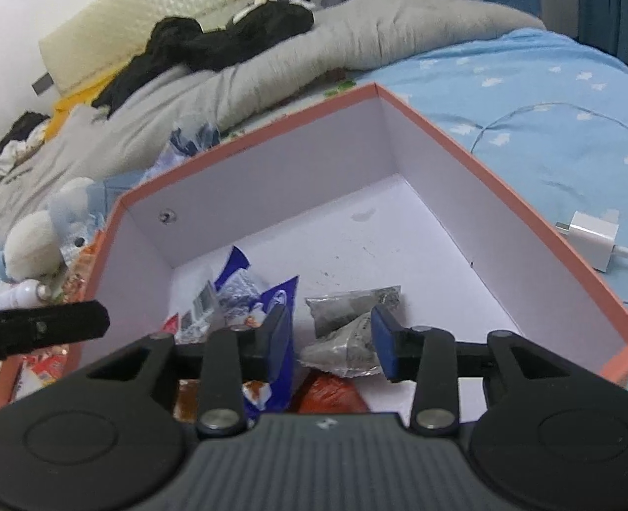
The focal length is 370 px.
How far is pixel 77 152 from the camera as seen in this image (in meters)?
0.74

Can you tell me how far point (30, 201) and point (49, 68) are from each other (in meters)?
1.44

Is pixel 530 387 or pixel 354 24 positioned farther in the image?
pixel 354 24

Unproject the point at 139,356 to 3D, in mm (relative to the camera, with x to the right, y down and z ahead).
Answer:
(-44, 26, 83)

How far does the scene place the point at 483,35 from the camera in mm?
572

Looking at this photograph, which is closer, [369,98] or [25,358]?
[369,98]

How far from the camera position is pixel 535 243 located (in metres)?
0.16

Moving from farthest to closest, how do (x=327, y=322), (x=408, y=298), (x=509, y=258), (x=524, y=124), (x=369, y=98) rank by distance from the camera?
(x=524, y=124) → (x=369, y=98) → (x=408, y=298) → (x=327, y=322) → (x=509, y=258)

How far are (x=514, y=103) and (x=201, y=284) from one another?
471 mm

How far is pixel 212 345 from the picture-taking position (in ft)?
0.29

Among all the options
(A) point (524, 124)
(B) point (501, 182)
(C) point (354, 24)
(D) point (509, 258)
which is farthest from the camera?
(C) point (354, 24)

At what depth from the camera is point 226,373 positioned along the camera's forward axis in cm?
7.6

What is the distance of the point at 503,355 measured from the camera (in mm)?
77

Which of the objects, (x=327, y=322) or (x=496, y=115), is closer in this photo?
(x=327, y=322)

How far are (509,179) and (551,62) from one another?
0.36 metres

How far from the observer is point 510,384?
0.06m

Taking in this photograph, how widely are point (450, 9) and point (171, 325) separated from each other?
2.453 feet

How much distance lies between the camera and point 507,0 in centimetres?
112.0

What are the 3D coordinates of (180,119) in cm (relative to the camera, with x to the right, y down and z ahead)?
(-20.8, -20.6, 51.4)

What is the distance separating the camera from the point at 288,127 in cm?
35.1

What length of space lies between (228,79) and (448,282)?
577 mm

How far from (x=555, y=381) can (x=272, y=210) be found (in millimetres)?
367

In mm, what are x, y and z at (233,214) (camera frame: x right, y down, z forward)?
(-90, -45, 401)
